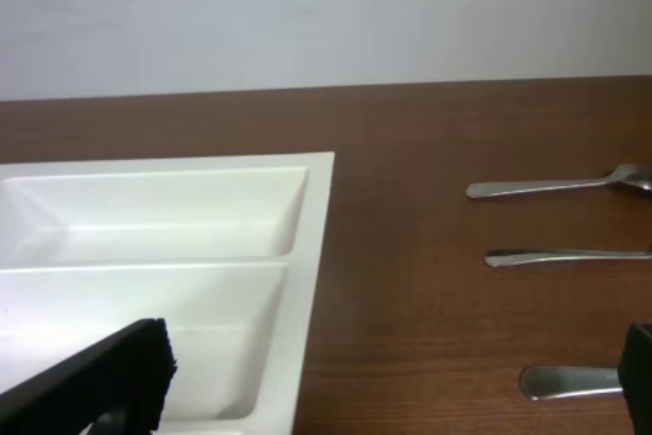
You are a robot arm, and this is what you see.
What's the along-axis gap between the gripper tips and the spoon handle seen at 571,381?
about 0.119 m
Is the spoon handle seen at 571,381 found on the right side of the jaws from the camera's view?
yes
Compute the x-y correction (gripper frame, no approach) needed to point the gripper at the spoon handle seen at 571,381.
0.100 m to the right / 0.145 m down
